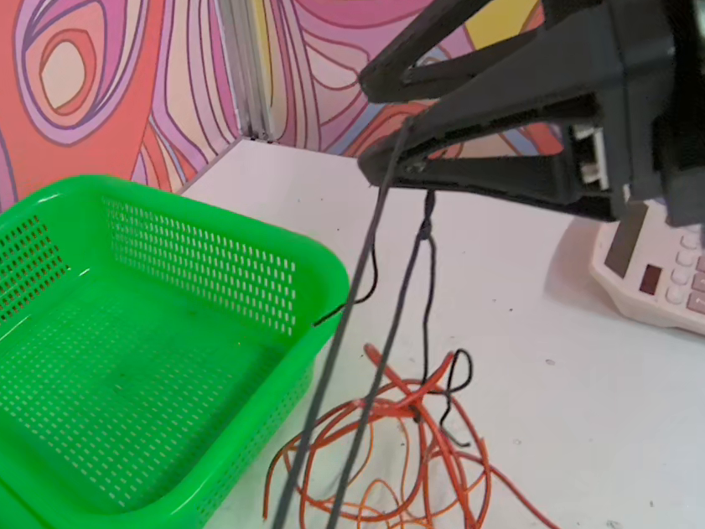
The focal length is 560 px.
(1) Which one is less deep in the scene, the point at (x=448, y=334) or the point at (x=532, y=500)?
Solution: The point at (x=532, y=500) is closer to the camera.
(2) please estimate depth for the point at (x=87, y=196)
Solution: Approximately 55.0 centimeters.
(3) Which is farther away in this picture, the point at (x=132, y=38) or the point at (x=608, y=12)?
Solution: The point at (x=132, y=38) is more distant.
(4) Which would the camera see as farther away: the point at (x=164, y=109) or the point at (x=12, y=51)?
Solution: Probably the point at (x=164, y=109).
